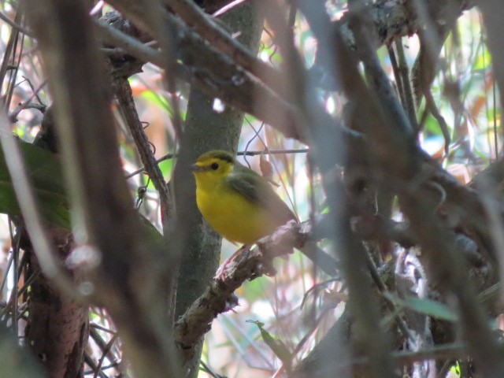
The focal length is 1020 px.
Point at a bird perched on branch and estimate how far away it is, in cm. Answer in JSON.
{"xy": [243, 204], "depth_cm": 69.7}
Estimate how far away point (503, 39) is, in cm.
32.0
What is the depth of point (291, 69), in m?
0.319
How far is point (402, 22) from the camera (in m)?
0.468
